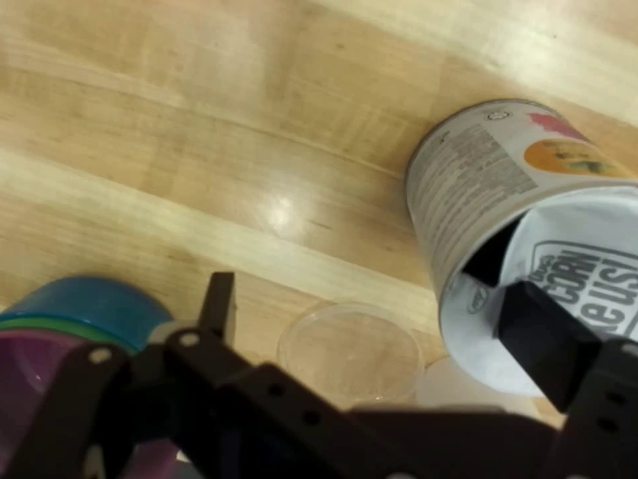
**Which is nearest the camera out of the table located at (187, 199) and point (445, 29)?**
Point (445, 29).

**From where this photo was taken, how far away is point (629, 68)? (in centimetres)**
20.0 centimetres.

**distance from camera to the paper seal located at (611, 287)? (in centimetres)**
14.9 centimetres.

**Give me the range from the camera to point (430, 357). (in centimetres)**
28.5 centimetres.

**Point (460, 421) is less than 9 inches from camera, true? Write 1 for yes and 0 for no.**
1

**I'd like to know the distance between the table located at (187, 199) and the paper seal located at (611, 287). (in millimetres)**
176 millimetres.

